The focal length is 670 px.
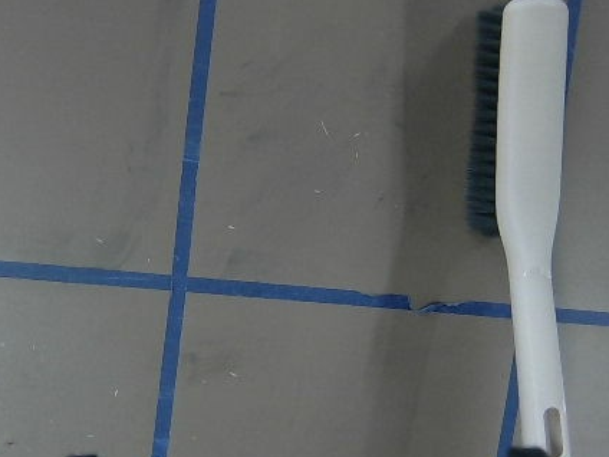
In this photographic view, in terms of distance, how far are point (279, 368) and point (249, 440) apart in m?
0.051

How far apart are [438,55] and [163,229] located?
204mm

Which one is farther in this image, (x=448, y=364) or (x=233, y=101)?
(x=448, y=364)

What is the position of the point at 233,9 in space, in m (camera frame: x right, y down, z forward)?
(-0.042, -0.131, 0.395)

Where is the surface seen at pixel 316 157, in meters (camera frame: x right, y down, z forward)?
(0.007, -0.044, 0.419)

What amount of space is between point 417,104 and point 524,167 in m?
0.078

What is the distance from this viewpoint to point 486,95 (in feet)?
1.431

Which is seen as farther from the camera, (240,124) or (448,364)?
(448,364)

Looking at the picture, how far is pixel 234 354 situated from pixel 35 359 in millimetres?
123

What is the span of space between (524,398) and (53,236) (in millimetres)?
289

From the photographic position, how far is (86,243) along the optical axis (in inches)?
15.47

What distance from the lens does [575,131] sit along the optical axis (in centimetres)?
45.6

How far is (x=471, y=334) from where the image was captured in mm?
459

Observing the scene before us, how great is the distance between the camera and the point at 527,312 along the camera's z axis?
1.293 feet

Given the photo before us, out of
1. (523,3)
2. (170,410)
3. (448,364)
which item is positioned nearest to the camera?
(523,3)

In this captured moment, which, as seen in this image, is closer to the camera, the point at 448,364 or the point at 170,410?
the point at 170,410

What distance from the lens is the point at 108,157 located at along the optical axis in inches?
15.34

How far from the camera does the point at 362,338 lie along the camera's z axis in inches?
17.37

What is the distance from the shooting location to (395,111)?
42.6 cm

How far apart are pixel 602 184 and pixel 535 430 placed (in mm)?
179

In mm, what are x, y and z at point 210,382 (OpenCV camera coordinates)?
(-60, 98, 422)

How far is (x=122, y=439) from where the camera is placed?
41.3 centimetres

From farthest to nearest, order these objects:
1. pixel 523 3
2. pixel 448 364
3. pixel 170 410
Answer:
pixel 448 364 > pixel 170 410 > pixel 523 3
